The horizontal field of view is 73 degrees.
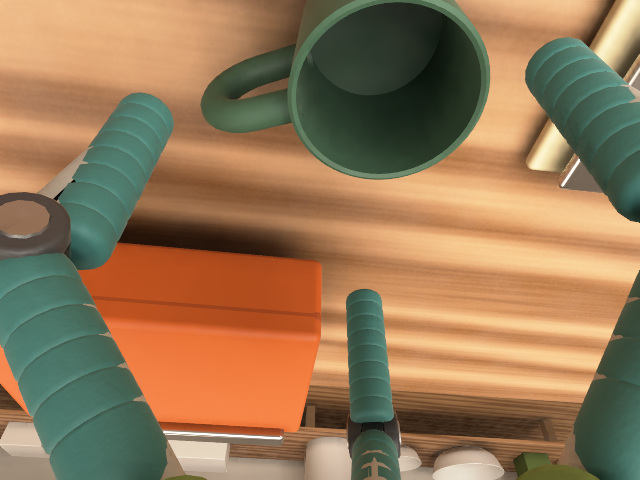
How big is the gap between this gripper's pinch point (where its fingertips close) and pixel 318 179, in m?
0.099

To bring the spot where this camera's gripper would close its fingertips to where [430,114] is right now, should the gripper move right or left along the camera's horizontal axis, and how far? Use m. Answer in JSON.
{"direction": "right", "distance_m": 0.031}

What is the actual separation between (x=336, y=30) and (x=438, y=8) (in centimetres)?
6.3

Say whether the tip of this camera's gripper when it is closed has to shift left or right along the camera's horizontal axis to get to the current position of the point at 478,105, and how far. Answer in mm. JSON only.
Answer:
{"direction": "right", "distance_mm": 39}

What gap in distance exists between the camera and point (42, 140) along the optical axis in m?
0.211

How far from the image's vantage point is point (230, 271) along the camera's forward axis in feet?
0.718

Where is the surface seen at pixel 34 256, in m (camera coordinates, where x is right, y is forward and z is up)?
(-0.045, 0.069, -0.003)

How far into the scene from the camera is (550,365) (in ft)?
1.203

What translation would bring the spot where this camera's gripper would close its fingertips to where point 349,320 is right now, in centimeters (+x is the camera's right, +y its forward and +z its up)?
(0.2, 3.2, -4.7)

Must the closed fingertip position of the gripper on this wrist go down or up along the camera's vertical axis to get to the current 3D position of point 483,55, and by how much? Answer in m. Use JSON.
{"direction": "up", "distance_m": 0.033}

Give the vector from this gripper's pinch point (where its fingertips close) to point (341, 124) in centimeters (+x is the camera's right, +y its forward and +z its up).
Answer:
(-0.1, 3.7, 2.6)

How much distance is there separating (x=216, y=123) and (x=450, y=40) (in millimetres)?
88

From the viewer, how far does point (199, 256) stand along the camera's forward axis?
223 millimetres

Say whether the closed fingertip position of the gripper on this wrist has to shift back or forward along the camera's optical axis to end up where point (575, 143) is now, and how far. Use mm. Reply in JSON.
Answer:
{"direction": "back", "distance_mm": 46}

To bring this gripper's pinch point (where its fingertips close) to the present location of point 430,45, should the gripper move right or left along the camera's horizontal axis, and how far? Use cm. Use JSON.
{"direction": "right", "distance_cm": 3.4}

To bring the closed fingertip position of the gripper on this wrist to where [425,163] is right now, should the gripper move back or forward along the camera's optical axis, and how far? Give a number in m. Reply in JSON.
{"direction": "forward", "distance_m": 0.019}

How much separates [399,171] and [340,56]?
0.191 feet

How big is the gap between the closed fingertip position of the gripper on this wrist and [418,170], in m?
0.032

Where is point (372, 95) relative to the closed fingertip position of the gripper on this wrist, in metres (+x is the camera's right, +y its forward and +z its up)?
(0.013, 0.057, 0.044)

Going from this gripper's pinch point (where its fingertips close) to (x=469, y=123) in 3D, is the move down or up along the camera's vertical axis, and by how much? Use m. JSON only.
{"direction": "up", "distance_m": 0.019}
